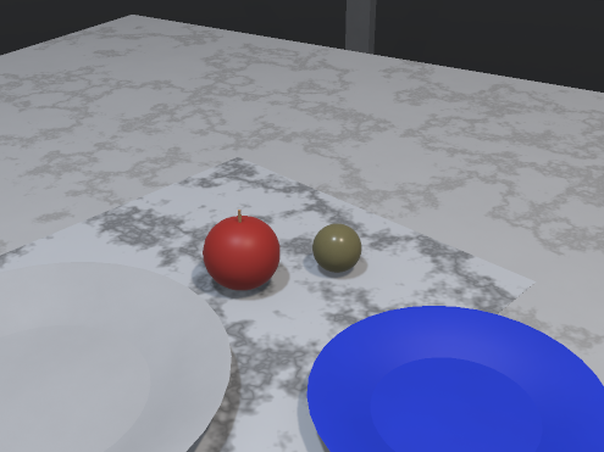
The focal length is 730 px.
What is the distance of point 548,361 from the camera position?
1.582 feet

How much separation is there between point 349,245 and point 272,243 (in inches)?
2.45

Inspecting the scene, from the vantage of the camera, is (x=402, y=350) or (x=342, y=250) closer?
(x=402, y=350)

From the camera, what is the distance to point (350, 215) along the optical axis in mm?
683

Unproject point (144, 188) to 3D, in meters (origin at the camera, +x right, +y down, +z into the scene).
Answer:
(-0.158, -0.038, 0.733)

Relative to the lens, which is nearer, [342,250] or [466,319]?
[466,319]

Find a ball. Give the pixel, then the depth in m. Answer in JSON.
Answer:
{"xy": [337, 247], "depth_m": 0.574}

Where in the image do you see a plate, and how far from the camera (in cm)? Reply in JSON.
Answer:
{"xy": [18, 394], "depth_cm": 46.8}

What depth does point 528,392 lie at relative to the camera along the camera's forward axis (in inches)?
18.50

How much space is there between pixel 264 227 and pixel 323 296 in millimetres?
71

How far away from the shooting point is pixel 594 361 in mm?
504

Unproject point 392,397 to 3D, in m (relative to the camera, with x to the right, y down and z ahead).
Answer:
(0.057, 0.109, 0.466)

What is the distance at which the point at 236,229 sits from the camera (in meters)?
0.551

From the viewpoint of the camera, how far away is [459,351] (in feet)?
1.649

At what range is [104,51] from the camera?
3.754ft

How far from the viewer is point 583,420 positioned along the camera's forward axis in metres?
0.437

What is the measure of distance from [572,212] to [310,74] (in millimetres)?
470

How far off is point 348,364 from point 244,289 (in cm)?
11.8
